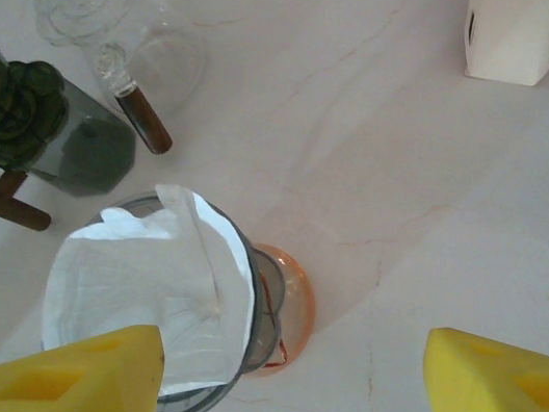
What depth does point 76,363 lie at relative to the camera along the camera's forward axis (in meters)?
0.07

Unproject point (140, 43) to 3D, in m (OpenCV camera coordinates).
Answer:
(-0.146, -0.178, 0.446)

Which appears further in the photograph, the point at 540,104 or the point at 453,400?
the point at 540,104

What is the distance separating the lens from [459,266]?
12.17 inches

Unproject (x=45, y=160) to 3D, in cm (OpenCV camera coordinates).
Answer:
(-18.1, -3.6, 32.7)

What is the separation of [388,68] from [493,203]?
0.494 feet

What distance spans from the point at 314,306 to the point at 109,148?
247 mm

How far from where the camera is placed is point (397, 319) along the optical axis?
12.23 inches

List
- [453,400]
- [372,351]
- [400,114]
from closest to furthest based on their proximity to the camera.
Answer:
1. [453,400]
2. [372,351]
3. [400,114]

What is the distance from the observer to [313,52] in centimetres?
39.0

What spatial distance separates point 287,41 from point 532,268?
29.5 cm

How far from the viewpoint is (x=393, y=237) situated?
32.7cm

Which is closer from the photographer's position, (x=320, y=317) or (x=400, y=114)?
(x=320, y=317)

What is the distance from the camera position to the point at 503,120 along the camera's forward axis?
12.92 inches

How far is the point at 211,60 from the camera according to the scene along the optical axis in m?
0.42

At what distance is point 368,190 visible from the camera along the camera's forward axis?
0.34 meters

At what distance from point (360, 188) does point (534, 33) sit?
172mm

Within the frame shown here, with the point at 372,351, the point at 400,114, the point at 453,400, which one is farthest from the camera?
the point at 400,114

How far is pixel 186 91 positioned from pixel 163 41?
72 millimetres

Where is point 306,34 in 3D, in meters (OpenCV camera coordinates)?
(0.031, -0.168, 0.397)

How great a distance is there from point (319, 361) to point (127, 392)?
0.862 feet

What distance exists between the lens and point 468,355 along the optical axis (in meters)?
0.07

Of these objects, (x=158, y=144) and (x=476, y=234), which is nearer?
(x=476, y=234)
